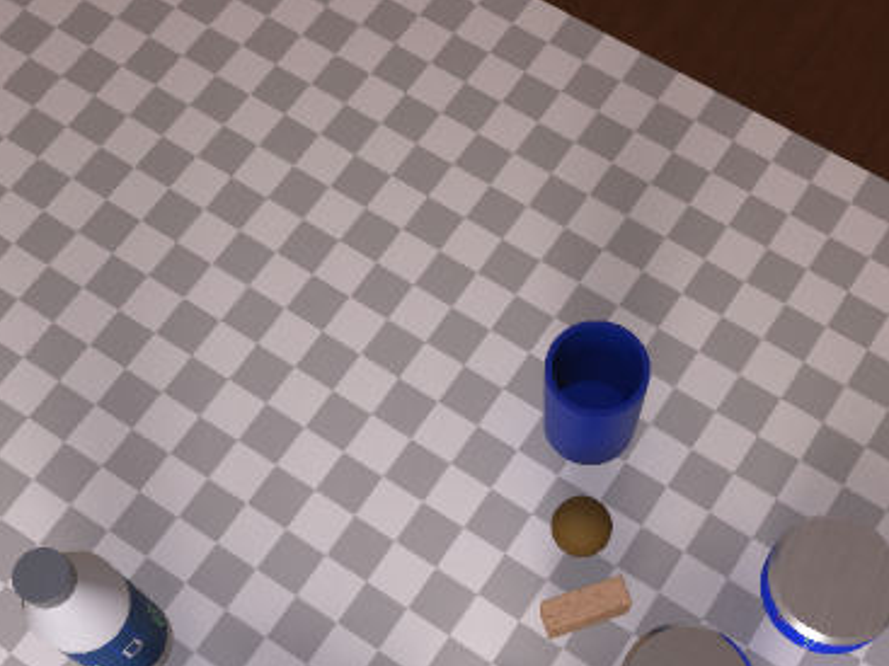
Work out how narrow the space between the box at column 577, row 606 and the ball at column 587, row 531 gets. 21 mm
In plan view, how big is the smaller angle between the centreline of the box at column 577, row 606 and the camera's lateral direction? 18°
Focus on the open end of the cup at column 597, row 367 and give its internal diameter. 57 mm
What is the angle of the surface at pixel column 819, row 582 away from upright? 90°
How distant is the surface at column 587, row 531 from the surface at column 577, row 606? 48 mm
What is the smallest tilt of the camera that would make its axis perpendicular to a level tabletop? 26°
